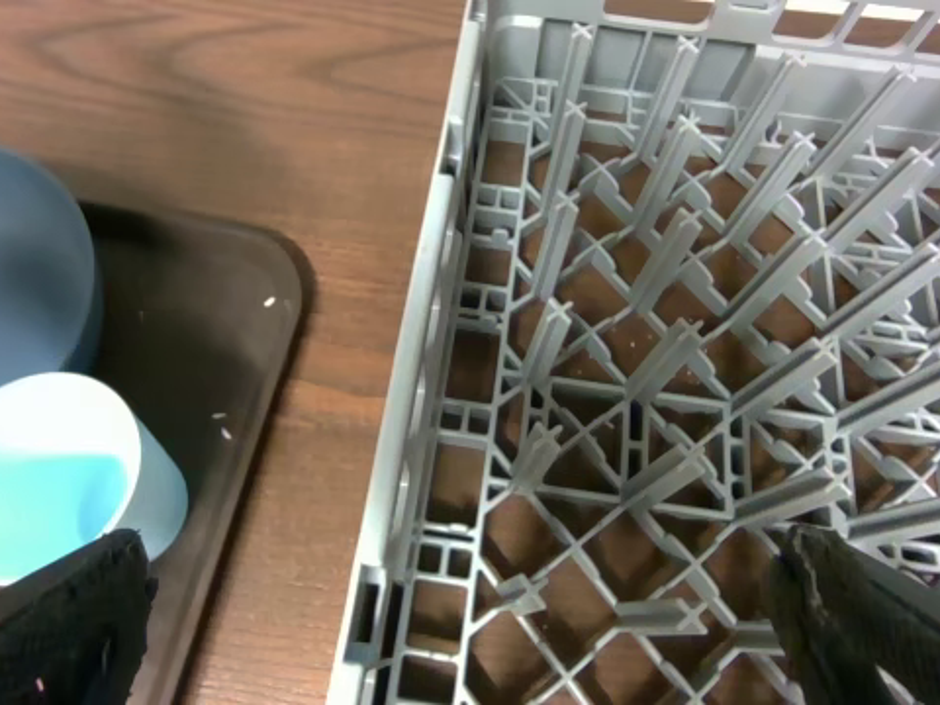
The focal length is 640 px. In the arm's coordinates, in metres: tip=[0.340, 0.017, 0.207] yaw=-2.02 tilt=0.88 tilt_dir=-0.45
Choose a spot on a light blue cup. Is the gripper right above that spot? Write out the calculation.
Light blue cup: pixel (53, 472)
Where the gripper would land: (447, 632)
Gap right in the image ≈ -0.168 m
Gap up in the image ≈ 0.058 m
Image right, in the arm's axes = (cos(yaw), sin(yaw)) = (cos(-2.02), sin(-2.02)) = (-0.434, -0.901)
Image up, in the arm's axes = (-sin(yaw), cos(yaw)) = (0.901, -0.434)
Move = gap right · image right + gap up · image up = -0.168 · (-0.434, -0.901) + 0.058 · (0.901, -0.434) = (0.125, 0.126) m
New position = tip + move = (0.340, 0.017) + (0.125, 0.126) = (0.465, 0.143) m
Length of the move = √(0.125² + 0.126²) = 0.177 m
Lined up (within 0.02 m)? 0.177 ≥ 0.02, so no
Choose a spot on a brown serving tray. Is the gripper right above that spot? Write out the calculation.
Brown serving tray: pixel (202, 275)
Where the gripper would land: (447, 632)
Gap right in the image ≈ -0.141 m
Gap up in the image ≈ 0.184 m
Image right, in the arm's axes = (cos(yaw), sin(yaw)) = (cos(-2.02), sin(-2.02)) = (-0.434, -0.901)
Image up, in the arm's axes = (-sin(yaw), cos(yaw)) = (0.901, -0.434)
Move = gap right · image right + gap up · image up = -0.141 · (-0.434, -0.901) + 0.184 · (0.901, -0.434) = (0.227, 0.047) m
New position = tip + move = (0.340, 0.017) + (0.227, 0.047) = (0.567, 0.064) m
Length of the move = √(0.227² + 0.047²) = 0.232 m
Lined up (within 0.02 m)? 0.232 ≥ 0.02, so no
